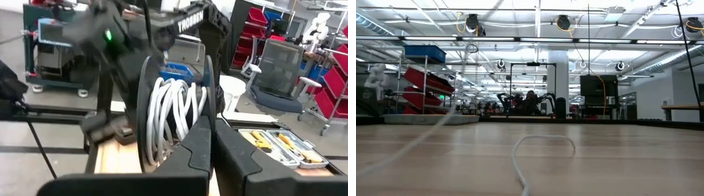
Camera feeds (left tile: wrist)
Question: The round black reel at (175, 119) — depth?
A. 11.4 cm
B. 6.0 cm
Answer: A. 11.4 cm

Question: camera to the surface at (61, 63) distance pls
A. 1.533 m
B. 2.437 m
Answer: B. 2.437 m

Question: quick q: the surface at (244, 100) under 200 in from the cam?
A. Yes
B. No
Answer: A. Yes

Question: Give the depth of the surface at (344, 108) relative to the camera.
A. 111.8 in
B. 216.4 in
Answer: A. 111.8 in

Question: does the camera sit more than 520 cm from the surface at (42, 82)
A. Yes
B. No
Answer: B. No

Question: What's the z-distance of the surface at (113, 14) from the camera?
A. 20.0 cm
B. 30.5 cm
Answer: B. 30.5 cm

